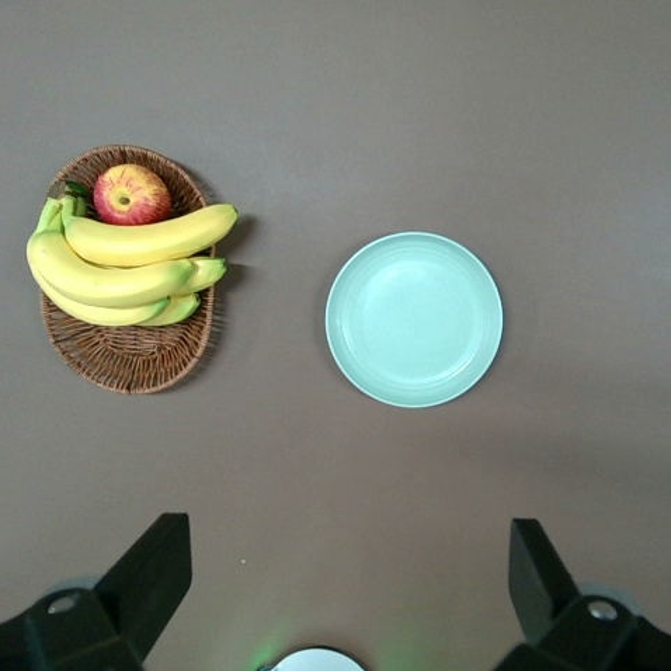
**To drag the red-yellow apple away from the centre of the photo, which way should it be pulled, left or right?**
left

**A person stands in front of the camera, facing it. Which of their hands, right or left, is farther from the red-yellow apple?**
left

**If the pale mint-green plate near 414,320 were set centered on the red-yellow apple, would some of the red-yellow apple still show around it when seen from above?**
no

